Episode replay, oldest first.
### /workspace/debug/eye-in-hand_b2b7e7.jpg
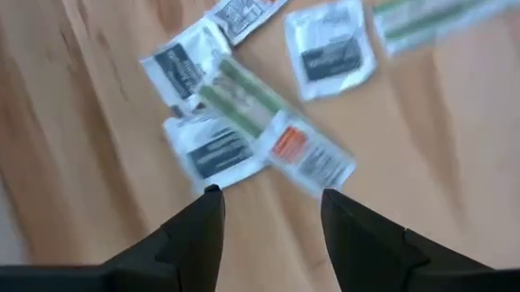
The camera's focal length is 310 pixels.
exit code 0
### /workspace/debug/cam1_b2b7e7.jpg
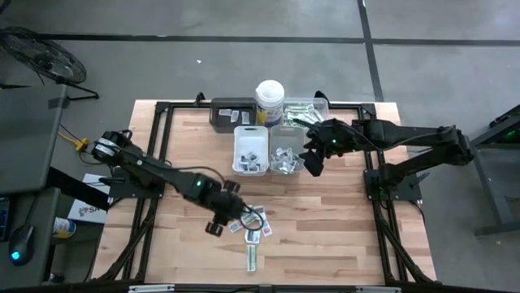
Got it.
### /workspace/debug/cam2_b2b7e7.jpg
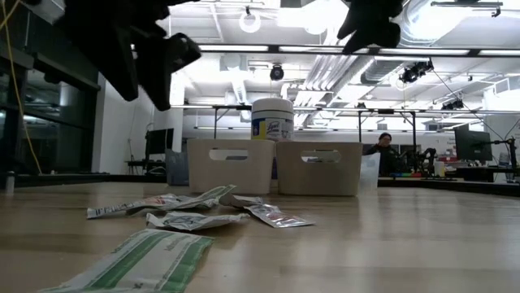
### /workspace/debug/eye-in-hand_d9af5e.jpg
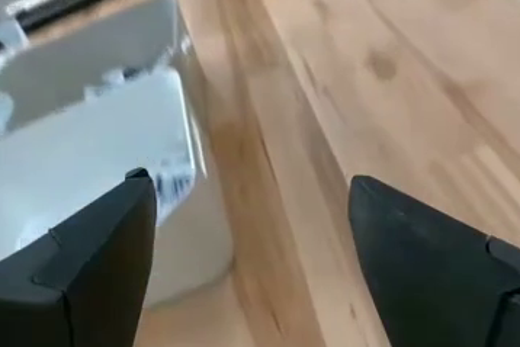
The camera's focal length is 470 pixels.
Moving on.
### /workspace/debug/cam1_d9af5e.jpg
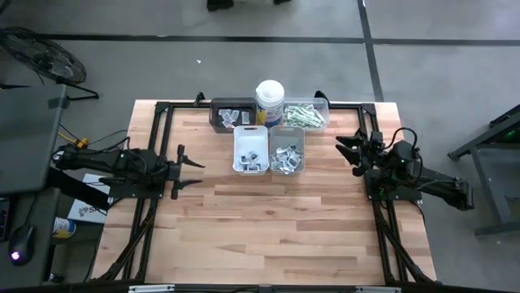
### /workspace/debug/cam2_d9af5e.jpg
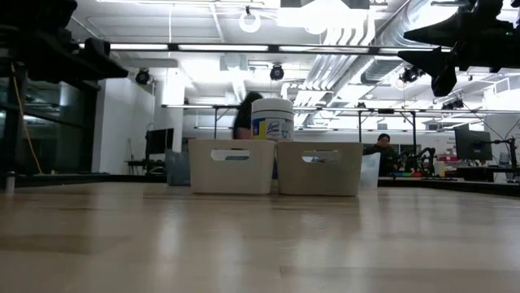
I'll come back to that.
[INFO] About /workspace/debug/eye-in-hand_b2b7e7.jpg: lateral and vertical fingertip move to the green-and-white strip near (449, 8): 0.116 m to the right, 0.076 m up
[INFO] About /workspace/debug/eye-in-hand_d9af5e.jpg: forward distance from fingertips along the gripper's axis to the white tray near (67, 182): 0.251 m
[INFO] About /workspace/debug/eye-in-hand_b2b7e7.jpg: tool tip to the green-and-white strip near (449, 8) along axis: 0.118 m
